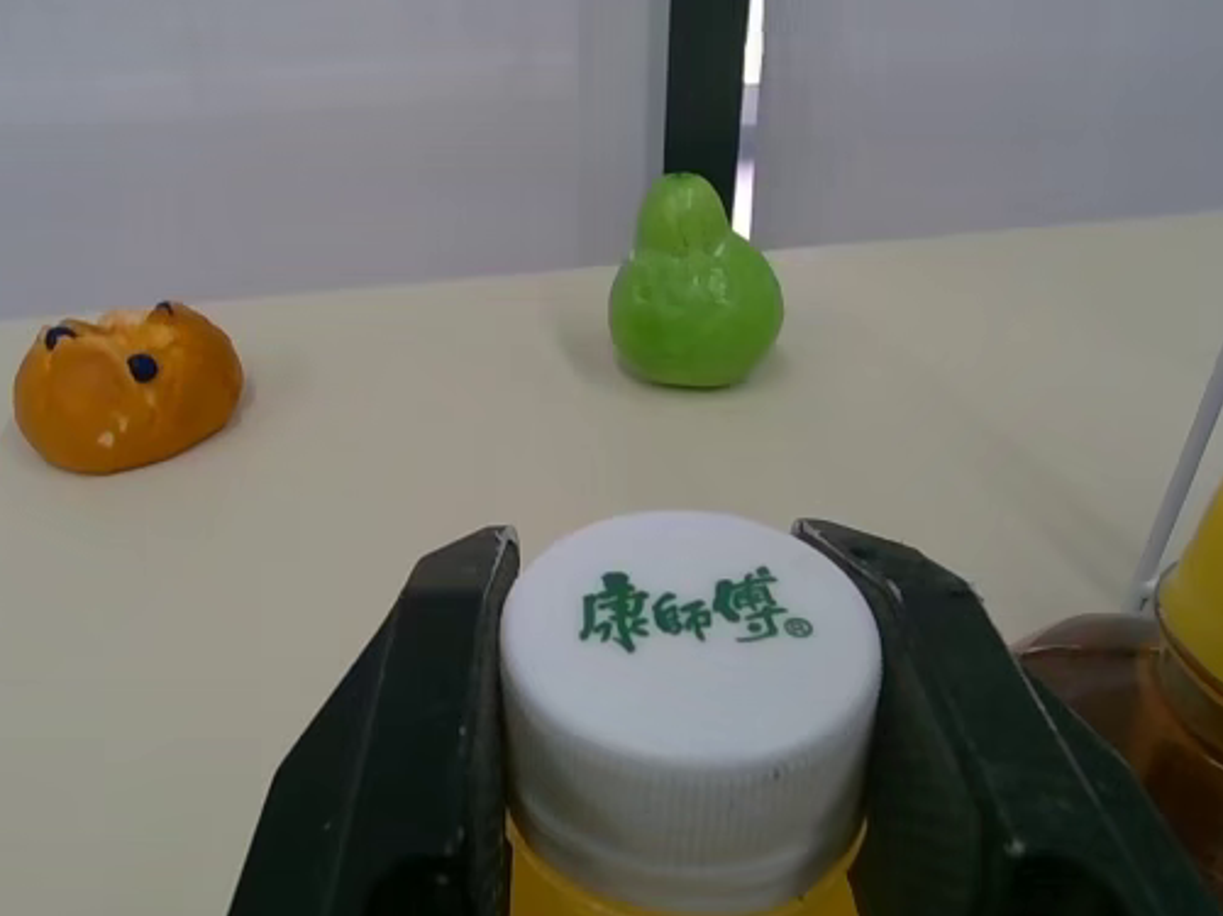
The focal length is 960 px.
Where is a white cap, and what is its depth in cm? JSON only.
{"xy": [696, 658], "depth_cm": 7.3}
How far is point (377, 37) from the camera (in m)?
0.595
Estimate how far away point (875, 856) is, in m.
0.075
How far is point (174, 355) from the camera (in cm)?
36.6
